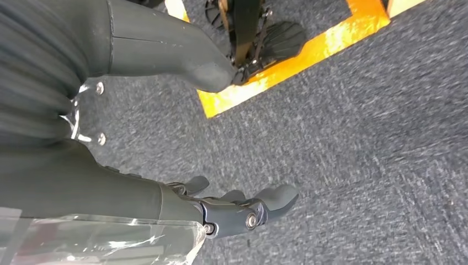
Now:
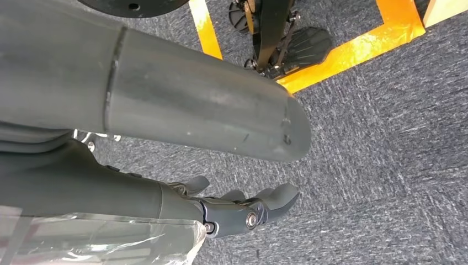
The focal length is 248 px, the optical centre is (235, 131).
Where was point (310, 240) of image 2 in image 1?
[297, 226]
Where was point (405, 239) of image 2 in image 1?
[383, 216]
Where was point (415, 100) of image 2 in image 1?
[384, 87]
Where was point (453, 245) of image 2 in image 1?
[425, 217]
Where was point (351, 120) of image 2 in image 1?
[328, 109]
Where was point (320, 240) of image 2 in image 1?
[306, 225]
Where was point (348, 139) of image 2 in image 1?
[326, 127]
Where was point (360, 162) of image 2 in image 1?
[338, 148]
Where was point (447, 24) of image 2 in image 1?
[408, 14]
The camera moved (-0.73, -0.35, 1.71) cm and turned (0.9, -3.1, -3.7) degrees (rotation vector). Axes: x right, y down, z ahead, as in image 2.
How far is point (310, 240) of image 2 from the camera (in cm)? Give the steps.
Same point in image 1: (297, 226)
Lens distortion: small
With the camera's turn undone = (297, 226) rotated by (-0.9, 3.1, 3.7) degrees = (305, 236)
Disparity in x = 305 - 310 = -5 px, too small to triangulate
Depth ~ 55.9 cm
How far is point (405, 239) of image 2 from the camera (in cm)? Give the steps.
Same point in image 1: (383, 216)
Lens distortion: small
With the camera's turn undone = (383, 216) rotated by (-0.9, 3.1, 3.7) degrees = (397, 234)
Disparity in x = 397 - 405 = -8 px, too small to triangulate
Depth ~ 47.7 cm
